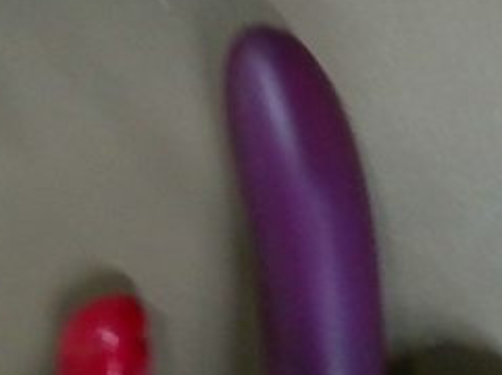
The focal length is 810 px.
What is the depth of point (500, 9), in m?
0.256
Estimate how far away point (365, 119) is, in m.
0.263
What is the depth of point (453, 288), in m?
0.279
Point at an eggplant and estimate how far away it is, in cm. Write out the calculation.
Location: (309, 340)
Endpoints: (262, 343), (385, 336)
Apparent size = sqrt((385 - 262)^2 + (343 - 336)^2) = 123 px
Actual size: about 3.6 cm
Distance = focal length * actual size / apparent size = 810 * 3.6 / 123 = 23.7 cm
